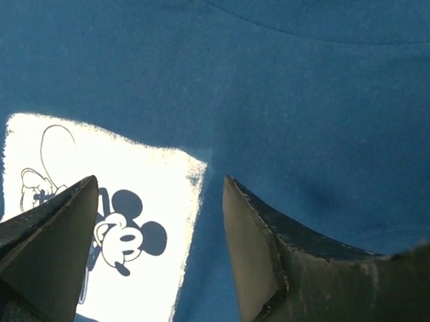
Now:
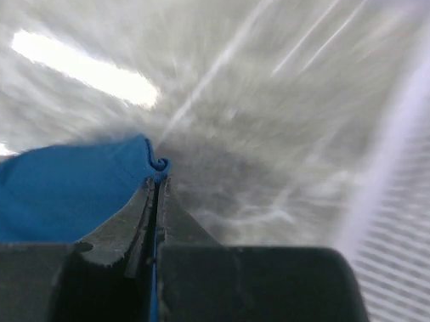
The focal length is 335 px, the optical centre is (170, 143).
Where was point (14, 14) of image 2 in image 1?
out of view
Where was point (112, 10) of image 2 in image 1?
out of view
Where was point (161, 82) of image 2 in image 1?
out of view
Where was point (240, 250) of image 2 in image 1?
on the gripper
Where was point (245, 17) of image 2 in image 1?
out of view
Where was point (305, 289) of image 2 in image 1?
on the gripper
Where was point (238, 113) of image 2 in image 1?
out of view
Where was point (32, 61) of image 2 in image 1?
out of view
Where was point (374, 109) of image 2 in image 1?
out of view
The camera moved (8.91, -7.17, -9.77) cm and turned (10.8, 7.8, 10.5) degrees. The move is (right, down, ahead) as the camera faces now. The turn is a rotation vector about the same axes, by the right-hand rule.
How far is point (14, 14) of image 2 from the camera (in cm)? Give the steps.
Same point in image 1: out of view, so can't triangulate
Estimated depth ≈ 32.1 cm
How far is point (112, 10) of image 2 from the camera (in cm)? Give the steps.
Same point in image 1: out of view, so can't triangulate
Estimated depth ≈ 30.6 cm
